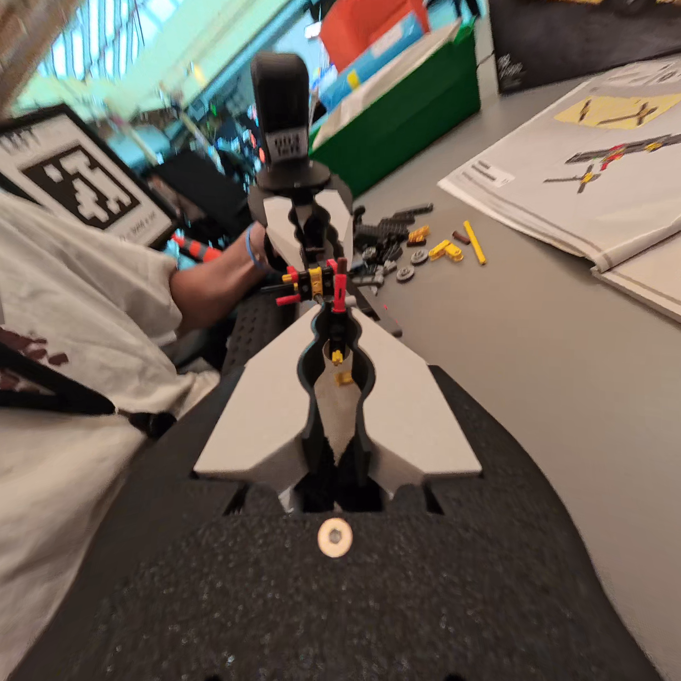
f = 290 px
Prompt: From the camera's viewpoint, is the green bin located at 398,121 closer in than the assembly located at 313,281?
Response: No

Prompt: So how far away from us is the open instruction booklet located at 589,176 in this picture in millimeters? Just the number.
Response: 229

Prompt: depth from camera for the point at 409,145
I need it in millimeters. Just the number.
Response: 466

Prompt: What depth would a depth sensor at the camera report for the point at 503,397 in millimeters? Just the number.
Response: 167

